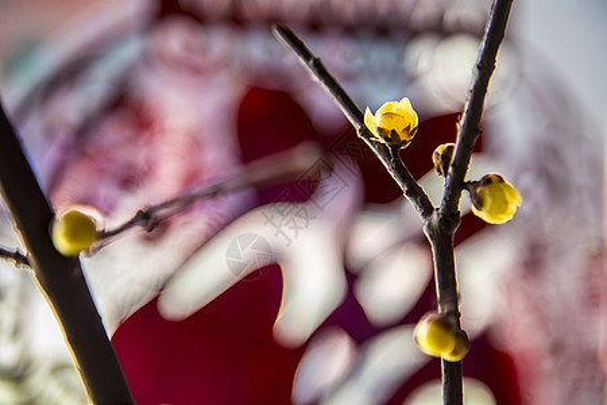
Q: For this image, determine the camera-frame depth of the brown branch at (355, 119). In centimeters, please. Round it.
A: approximately 20 centimetres
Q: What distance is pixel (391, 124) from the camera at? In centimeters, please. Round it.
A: approximately 20 centimetres
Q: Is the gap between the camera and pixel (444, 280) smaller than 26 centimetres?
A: yep
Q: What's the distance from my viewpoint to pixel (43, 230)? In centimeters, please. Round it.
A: approximately 20 centimetres
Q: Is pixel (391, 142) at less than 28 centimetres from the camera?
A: yep
